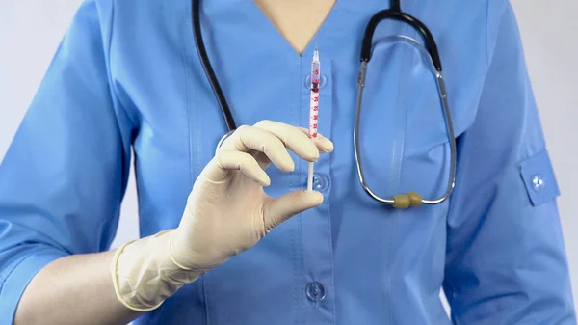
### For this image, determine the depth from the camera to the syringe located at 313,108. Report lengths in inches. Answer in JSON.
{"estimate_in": 36.0}

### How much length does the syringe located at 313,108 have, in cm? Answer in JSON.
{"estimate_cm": 11.2}

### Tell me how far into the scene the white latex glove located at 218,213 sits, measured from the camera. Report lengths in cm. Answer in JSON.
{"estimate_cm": 92.4}

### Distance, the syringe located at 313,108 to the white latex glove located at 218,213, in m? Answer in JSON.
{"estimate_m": 0.113}

